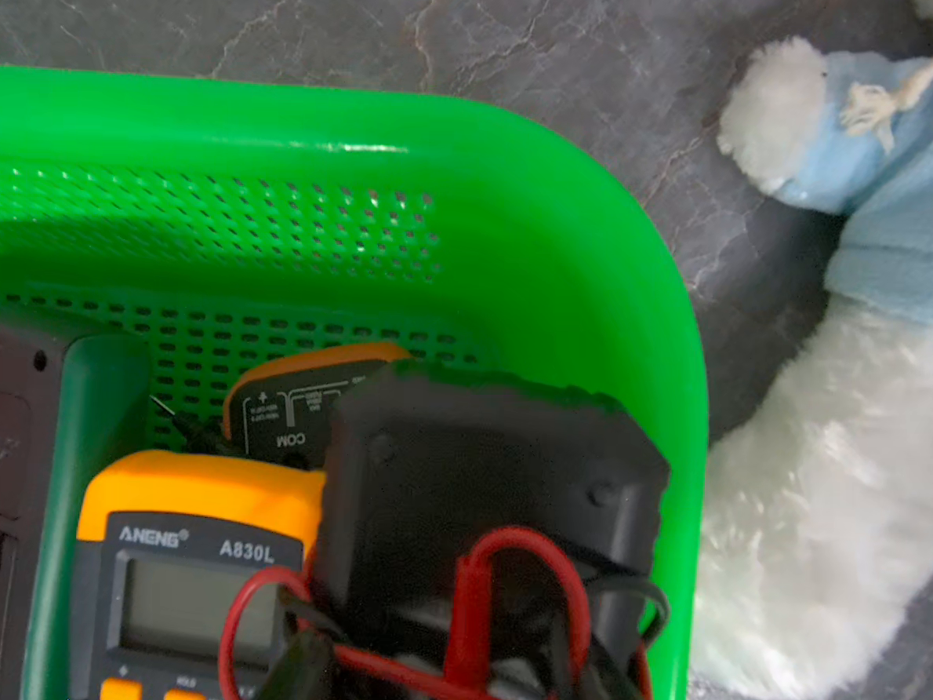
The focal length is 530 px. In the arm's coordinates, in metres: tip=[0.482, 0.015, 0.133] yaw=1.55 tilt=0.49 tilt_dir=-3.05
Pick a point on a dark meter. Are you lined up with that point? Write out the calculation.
Dark meter: at (484, 466)
Going straight down, the gripper lands at: (455, 652)
Offset right in the picture ≈ 0.005 m
Offset up in the picture ≈ 0.031 m
Picture right, in the arm's axes = (cos(yaw), sin(yaw)) = (cos(1.55), sin(1.55)) = (0.021, 1.000)
Picture up, in the arm's axes = (-sin(yaw), cos(yaw)) = (-1.000, 0.021)
Move = offset right × picture right + offset up × picture up = 0.005 × (0.021, 1.000) + 0.031 × (-1.000, 0.021) = (-0.031, 0.006) m
Target = tip + move = (0.482, 0.015) + (-0.031, 0.006) = (0.451, 0.021) m
Length of the move = √((-0.031)² + 0.006²) = 0.032 m
Lined up (within 0.02 m)? 0.032 ≥ 0.02, so no
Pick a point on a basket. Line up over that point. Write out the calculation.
Basket: at (541, 148)
Going straight down, the gripper lands at: (455, 652)
Offset right in the picture ≈ 0.018 m
Offset up in the picture ≈ 0.094 m
Picture right, in the arm's axes = (cos(yaw), sin(yaw)) = (cos(1.55), sin(1.55)) = (0.021, 1.000)
Picture up, in the arm's axes = (-sin(yaw), cos(yaw)) = (-1.000, 0.021)
Move = offset right × picture right + offset up × picture up = 0.018 × (0.021, 1.000) + 0.094 × (-1.000, 0.021) = (-0.094, 0.020) m
Target = tip + move = (0.482, 0.015) + (-0.094, 0.020) = (0.388, 0.035) m
Length of the move = √((-0.094)² + 0.020²) = 0.096 m
Lined up before moving (within 0.02 m)? 0.096 ≥ 0.02, so no
